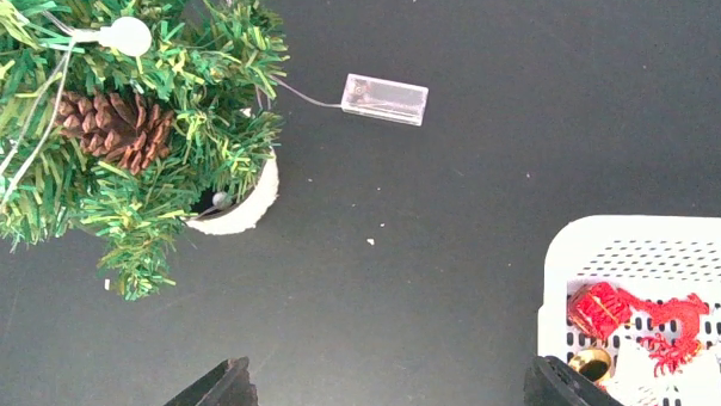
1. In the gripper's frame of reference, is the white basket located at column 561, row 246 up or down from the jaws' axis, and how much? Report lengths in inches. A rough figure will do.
down by 3 inches
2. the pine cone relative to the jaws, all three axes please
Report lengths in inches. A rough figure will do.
left by 5 inches, then up by 1 inch, then forward by 5 inches
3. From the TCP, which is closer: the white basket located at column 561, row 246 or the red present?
the white basket
